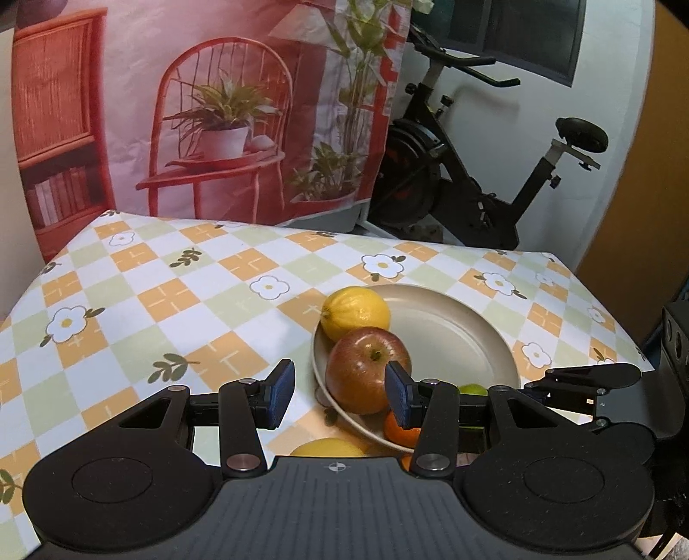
[request] What is the depth value of pixel (x=604, y=247)? (in millimetres) Return JSON.
[reply] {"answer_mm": 641}
[request] I want to know how far pixel (x=74, y=201) is from the camera. (in millimetres) Return JSON.
[reply] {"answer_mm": 509}
[request] what's the real distance pixel (x=463, y=323) to pixel (x=604, y=247)
(in millimetres) Return JSON.
[reply] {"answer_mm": 679}
[request] At what distance from the camera does pixel (x=463, y=323) appear? (in millimetres) Return JSON.
[reply] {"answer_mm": 332}
[request] Depth to pixel (x=307, y=109), please. (in millimetres) Return JSON.
[reply] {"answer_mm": 881}
